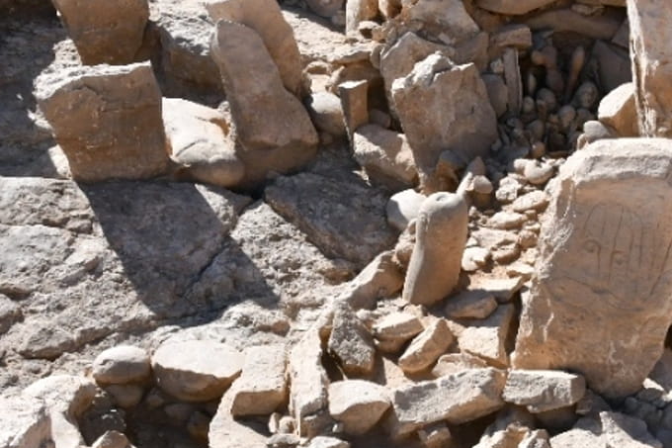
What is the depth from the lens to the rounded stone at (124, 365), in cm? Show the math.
Opposite edges: (91, 367), (151, 363)
Real size parallel to the image plane ≈ 29.6 cm
Apparent size = √((151 - 91)² + (367 - 363)²) = 60 px
Focal length ≈ 1200 px
Distance from the camera = focal length · real size / apparent size = 1200 · 29.6 / 60 = 592.0 cm
